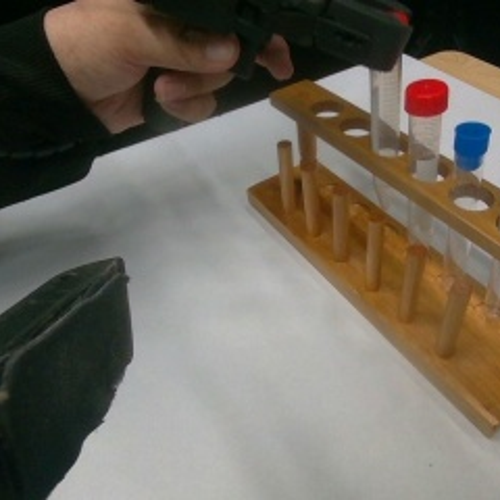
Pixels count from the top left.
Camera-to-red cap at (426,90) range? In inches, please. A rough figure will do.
9 inches.
